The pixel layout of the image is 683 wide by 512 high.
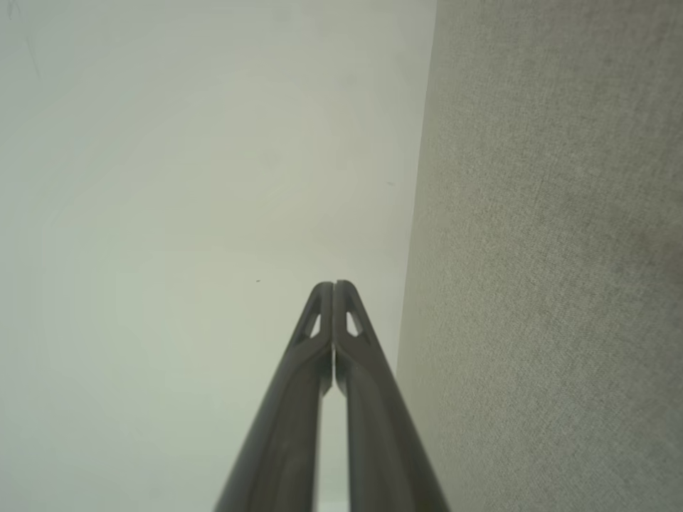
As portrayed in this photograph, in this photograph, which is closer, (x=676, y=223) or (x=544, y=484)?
(x=676, y=223)

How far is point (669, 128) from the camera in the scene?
0.122m

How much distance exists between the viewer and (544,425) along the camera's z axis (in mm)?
184

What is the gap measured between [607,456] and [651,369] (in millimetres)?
49

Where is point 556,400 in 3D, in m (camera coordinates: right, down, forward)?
(0.114, 0.077, 0.176)

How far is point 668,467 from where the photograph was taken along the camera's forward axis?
118mm

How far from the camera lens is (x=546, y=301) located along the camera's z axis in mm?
186

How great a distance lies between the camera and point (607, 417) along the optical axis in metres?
0.145

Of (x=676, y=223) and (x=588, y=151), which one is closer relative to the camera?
(x=676, y=223)

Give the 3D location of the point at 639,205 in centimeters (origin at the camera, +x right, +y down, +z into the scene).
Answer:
(11.7, -2.0, 13.4)

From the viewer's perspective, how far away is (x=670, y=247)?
0.397ft

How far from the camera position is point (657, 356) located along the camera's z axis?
0.125 meters

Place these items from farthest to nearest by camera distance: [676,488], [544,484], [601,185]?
[544,484], [601,185], [676,488]

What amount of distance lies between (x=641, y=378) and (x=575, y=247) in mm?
64

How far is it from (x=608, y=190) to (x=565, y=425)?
0.118 meters

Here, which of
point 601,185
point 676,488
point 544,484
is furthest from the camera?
point 544,484

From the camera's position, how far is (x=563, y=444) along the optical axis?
170 millimetres

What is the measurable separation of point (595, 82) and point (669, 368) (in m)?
0.124

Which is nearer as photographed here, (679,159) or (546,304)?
(679,159)

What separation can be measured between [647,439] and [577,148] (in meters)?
0.130

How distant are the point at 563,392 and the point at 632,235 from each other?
86mm

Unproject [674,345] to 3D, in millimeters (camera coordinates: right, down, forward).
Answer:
(121, 32, 119)

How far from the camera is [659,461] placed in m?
0.121
